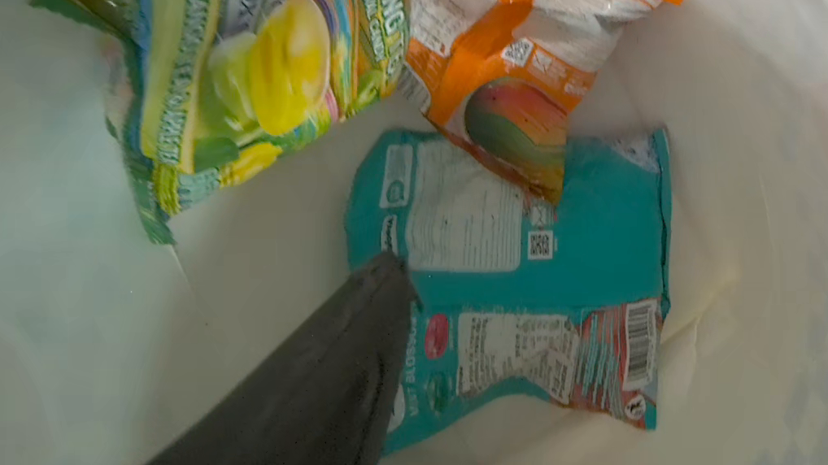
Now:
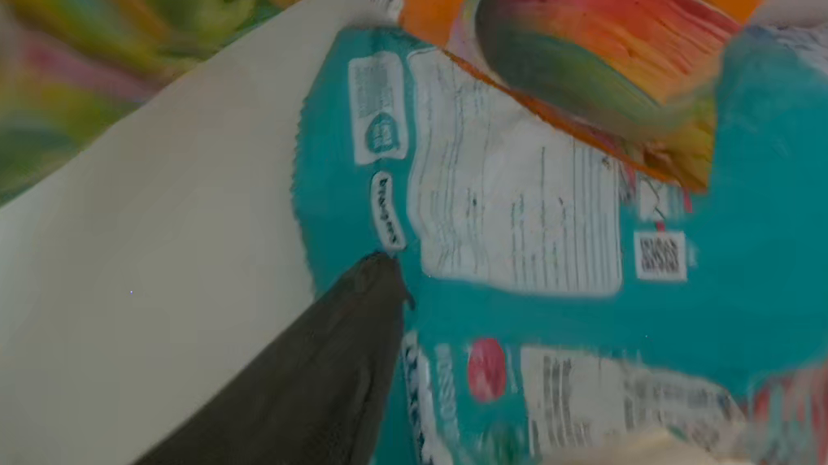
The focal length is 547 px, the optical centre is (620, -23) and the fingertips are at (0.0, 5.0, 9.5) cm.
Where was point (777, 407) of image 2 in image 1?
[595, 330]
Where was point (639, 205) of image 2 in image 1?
[531, 218]
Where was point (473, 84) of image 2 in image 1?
[452, 158]
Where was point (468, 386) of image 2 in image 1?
[424, 348]
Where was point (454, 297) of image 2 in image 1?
[426, 283]
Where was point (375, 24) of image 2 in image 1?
[403, 128]
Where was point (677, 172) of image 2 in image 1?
[546, 195]
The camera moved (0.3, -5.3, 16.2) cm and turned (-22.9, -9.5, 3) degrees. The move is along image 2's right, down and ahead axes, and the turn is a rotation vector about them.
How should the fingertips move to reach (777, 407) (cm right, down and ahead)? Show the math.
Same point in image 1: (595, 330)
Lens distortion: small
Without the rotation = (595, 330) rotated by (22.9, 9.5, -3) degrees = (695, 73)
Shift in y = 73 − 407 = -334 px
Pixels from centre = 73 − (-23) = 96 px
Depth = (focal length × move down − pixels from centre × move ahead) ÷ shift = (547 × (-5.3) − 96 × 16.2) ÷ (-334) = (-2899.1 − 1555.2) ÷ (-334) = -4454.3 ÷ (-334) = 13.3 cm
Right of the camera ≈ 3.8 cm
Down from the camera ≈ 9.8 cm
Offset = (right, down, depth) − fingertips = (3.8, 9.8, 13.3) − (0.0, 5.0, 9.5) = (3.8, 4.8, 3.8) cm
Is that point where the fingertips would close? no
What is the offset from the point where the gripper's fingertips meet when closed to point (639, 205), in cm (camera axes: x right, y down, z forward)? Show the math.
Same point in image 1: (531, 218)
Lens distortion: small
Without the rotation = (531, 218) rotated by (22.9, 9.5, -3) degrees = (633, -15)
Shift in y = -15 − 205 = -220 px
Pixels from centre = -15 − (-23) = 8 px
Depth = (focal length × move down − pixels from centre × move ahead) ÷ shift = (547 × (-5.3) − 8 × 16.2) ÷ (-220) = (-2899.1 − 129.6) ÷ (-220) = -3028.7 ÷ (-220) = 13.8 cm
Right of the camera ≈ 0.5 cm
Down from the camera ≈ 5.4 cm
Offset = (right, down, depth) − fingertips = (0.5, 5.4, 13.8) − (0.0, 5.0, 9.5) = (0.5, 0.4, 4.3) cm
Is that point where the fingertips would close? no
